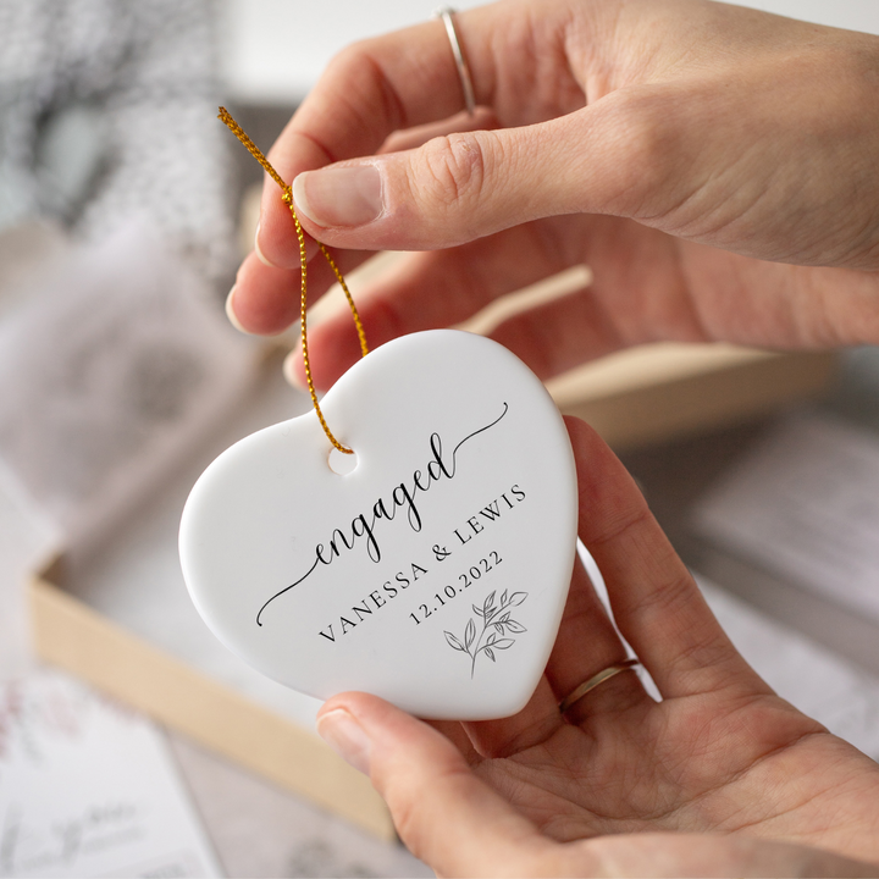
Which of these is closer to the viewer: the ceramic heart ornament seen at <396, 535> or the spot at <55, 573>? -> The ceramic heart ornament seen at <396, 535>.
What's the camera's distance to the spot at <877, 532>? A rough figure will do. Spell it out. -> Three hundred twenty-nine millimetres.
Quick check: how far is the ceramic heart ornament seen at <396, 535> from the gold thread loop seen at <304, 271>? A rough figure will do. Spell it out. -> Forty-five millimetres.
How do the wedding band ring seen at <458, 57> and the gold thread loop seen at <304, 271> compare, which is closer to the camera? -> The gold thread loop.
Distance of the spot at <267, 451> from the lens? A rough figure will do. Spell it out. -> Two hundred eight millimetres.
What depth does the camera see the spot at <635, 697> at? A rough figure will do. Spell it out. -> Two hundred thirty-two millimetres.
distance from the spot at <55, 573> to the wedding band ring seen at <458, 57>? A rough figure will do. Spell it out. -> One hundred forty-two millimetres.
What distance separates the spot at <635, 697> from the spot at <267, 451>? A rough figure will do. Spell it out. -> Seventy-seven millimetres.
